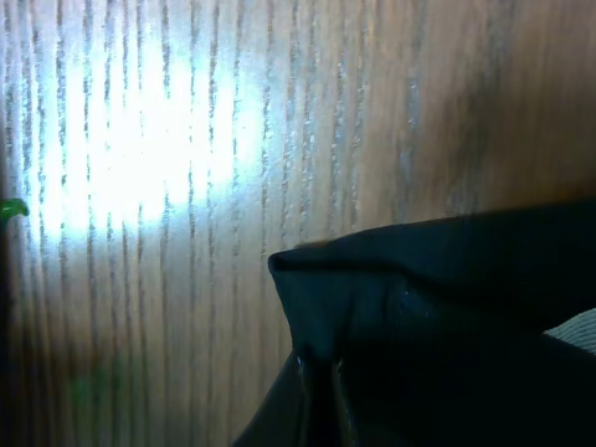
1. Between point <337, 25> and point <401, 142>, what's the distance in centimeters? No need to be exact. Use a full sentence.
In the real scene, point <337, 25> and point <401, 142> are separated by 3 cm, point to point.
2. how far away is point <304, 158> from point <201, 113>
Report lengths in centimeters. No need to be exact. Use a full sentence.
Measured in 3D, the distance from point <201, 113> to point <304, 158> is 3 cm.
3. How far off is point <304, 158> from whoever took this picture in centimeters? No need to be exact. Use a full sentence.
Seen from the camera, point <304, 158> lies at a depth of 10 cm.
